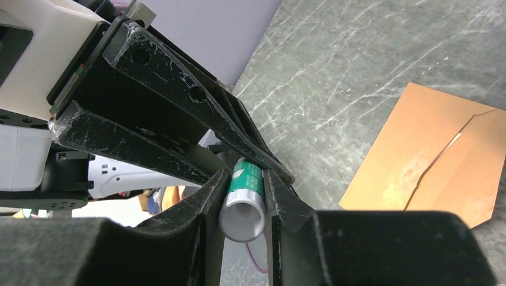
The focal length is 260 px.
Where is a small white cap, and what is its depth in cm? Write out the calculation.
Location: (243, 213)
Opposite edges: (241, 189), (241, 242)
Size in the image = 242 - 189 = 53 px
Physical size ≈ 2.3 cm
Distance = focal length · physical size / size in the image = 260 · 2.3 / 53 = 11.3 cm
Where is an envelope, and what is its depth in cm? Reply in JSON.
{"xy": [431, 169], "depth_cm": 34.0}
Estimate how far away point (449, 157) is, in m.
0.33
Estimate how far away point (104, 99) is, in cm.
13.1
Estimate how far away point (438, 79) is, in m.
0.35
